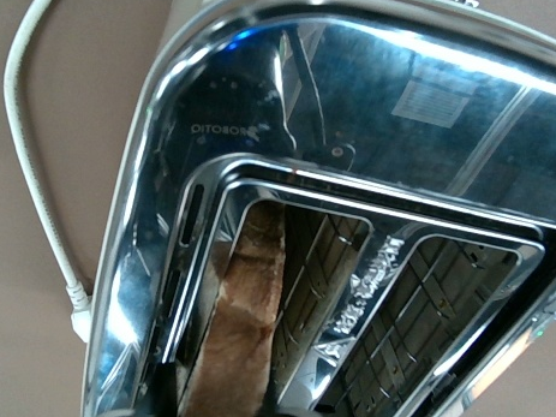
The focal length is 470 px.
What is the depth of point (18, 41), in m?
0.264
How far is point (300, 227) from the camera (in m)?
0.152
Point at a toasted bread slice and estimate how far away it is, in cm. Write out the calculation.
Position in the image: (244, 339)
Edges: (202, 345), (270, 362)
Apparent span = √((270 - 202)² + (362 - 345)²) = 70 px
Actual span ≈ 1.9 cm
Distance from the camera = focal length · actual span / apparent span = 470 · 1.9 / 70 = 12.8 cm
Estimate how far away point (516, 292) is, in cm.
15.2
